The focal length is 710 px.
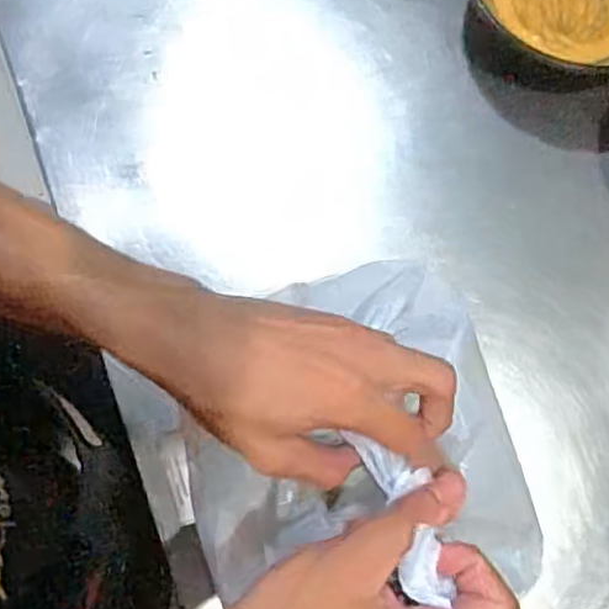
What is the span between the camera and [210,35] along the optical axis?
1.995 feet

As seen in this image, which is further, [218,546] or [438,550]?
[218,546]

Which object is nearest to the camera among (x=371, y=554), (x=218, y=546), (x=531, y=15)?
(x=371, y=554)

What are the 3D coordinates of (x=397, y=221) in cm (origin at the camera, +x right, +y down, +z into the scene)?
(7.4, -6.7, 56.3)

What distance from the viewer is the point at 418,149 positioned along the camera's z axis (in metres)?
0.581

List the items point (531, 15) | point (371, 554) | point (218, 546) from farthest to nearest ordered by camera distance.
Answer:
point (531, 15)
point (218, 546)
point (371, 554)

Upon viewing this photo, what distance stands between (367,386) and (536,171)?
1.161 ft

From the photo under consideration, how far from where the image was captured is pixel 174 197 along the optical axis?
0.585 m

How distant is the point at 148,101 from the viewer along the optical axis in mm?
599

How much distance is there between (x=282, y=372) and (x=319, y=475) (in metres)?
0.056

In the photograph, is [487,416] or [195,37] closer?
[487,416]

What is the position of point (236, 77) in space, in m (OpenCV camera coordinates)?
(-0.058, -0.195, 0.598)

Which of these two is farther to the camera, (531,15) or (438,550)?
(531,15)

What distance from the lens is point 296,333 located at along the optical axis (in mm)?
327

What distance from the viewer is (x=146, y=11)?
2.007 feet

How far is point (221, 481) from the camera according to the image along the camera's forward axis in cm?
42.2

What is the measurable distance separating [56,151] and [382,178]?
0.275 metres

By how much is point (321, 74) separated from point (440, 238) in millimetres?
171

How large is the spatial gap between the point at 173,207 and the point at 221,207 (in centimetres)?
4.0

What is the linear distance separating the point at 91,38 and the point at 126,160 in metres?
0.122

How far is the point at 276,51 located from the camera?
598mm

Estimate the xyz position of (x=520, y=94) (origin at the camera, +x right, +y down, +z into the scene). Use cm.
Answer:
(18.3, -17.8, 58.8)

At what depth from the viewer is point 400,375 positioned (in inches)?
12.91
